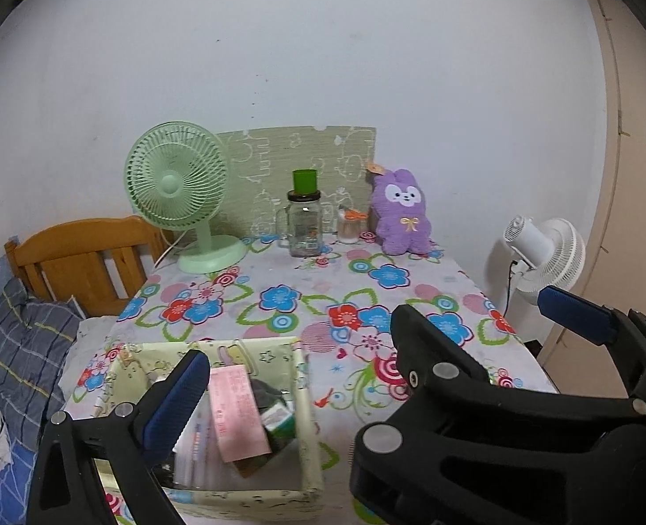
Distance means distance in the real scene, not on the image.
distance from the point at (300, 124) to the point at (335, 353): 20.9 inches
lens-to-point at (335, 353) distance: 14.1 inches
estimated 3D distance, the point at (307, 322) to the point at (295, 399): 8.4 inches
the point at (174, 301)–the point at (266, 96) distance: 20.1 inches
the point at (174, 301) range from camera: 18.3 inches
